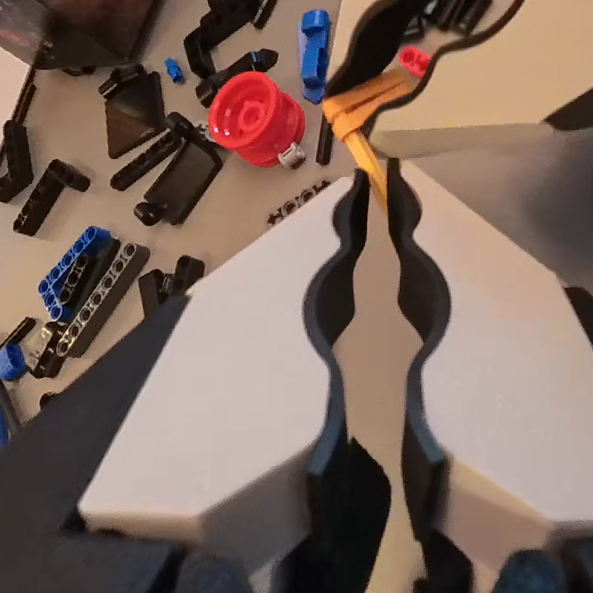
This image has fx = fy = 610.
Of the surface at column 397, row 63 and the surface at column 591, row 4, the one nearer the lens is the surface at column 591, row 4.
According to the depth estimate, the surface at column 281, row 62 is 9.7in from the camera.
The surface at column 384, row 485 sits 7.4in from the camera.
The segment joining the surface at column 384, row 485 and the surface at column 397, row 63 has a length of 5.7in.
